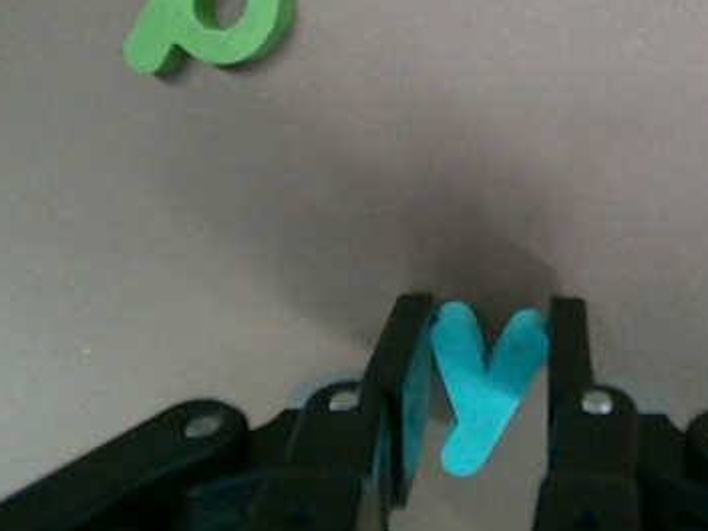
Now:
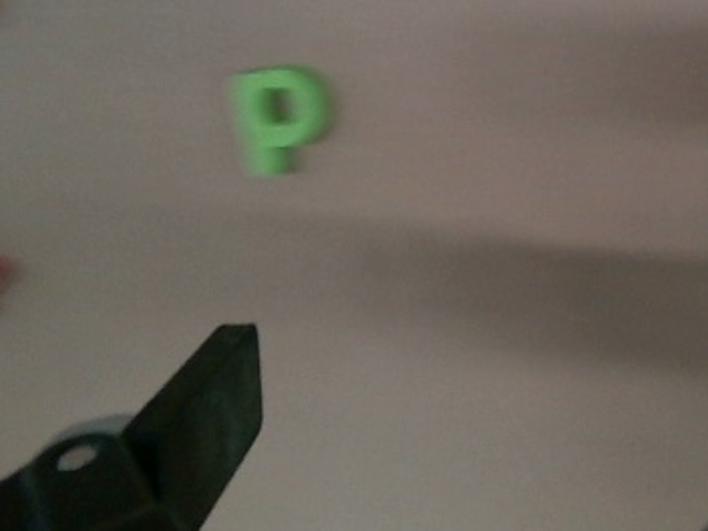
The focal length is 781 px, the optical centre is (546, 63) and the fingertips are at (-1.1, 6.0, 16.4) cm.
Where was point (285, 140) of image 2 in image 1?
[196, 46]
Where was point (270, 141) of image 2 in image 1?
[180, 36]
